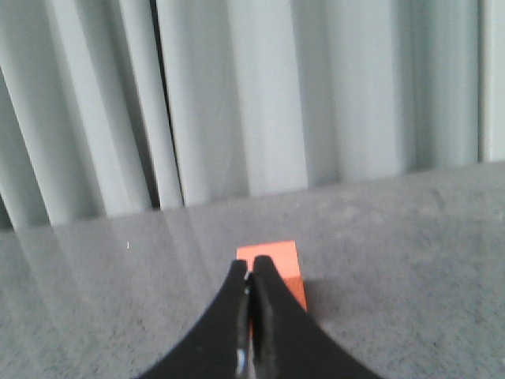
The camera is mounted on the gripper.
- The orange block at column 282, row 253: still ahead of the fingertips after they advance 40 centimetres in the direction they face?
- Nope
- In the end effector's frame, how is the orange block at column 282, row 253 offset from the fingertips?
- Right: 2.7 centimetres / down: 12.4 centimetres / forward: 22.5 centimetres
